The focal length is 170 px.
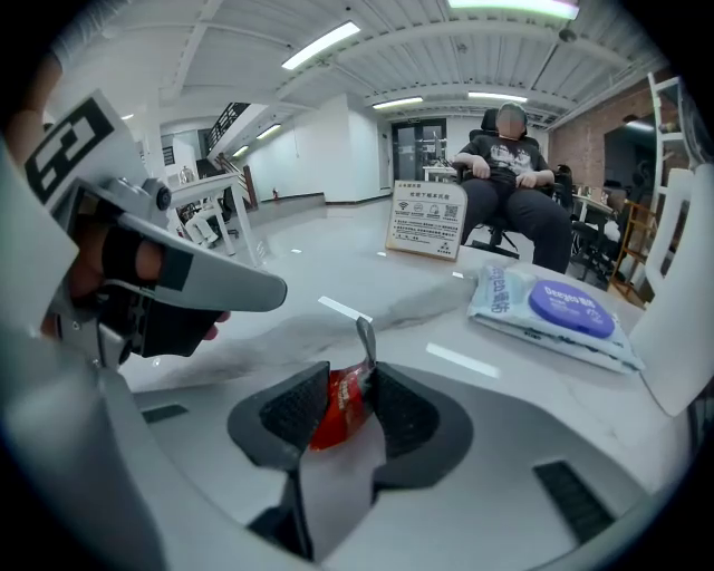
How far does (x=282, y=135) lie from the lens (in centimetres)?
381.8

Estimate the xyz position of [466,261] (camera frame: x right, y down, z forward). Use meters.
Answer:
(0.177, -0.034, 0.233)

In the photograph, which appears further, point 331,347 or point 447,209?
point 447,209

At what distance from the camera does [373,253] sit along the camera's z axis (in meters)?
0.278

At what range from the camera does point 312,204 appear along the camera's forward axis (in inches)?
168.10

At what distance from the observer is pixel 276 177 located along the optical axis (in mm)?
4838

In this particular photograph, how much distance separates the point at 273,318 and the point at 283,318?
0.47 inches

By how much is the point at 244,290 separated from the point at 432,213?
10.18 inches

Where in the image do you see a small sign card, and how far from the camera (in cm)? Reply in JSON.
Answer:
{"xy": [426, 220], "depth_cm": 24.0}

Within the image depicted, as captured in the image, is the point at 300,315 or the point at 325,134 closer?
the point at 300,315

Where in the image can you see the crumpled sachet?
(336,414)

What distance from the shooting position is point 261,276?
9.1cm

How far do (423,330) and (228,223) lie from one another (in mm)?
3867

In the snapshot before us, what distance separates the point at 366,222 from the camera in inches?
91.40

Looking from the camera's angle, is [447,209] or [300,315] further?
[447,209]

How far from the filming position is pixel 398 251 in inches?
10.95

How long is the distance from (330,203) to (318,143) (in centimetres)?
165.9

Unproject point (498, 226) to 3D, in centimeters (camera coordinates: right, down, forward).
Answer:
(73.2, -28.5, 67.7)

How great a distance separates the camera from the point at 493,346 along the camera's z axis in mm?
112
